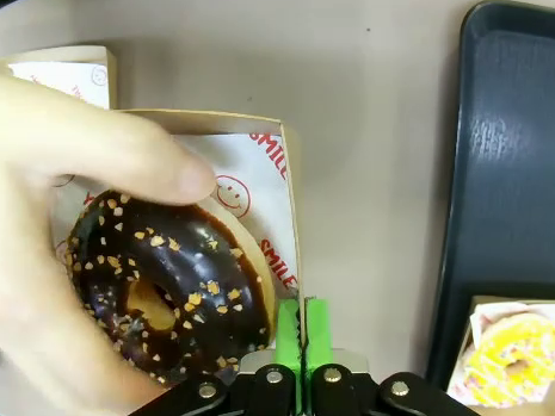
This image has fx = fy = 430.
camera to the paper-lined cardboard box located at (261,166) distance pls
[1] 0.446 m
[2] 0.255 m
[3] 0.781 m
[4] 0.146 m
4
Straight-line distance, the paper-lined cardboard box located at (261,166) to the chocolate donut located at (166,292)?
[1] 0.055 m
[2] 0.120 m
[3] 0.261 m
1
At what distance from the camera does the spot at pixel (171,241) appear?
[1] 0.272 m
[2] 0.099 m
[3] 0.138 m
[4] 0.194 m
3
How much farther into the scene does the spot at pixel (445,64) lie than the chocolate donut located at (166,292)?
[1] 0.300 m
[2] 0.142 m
2
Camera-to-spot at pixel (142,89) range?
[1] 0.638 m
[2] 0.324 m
2
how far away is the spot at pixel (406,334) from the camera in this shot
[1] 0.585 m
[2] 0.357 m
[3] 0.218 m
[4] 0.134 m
2
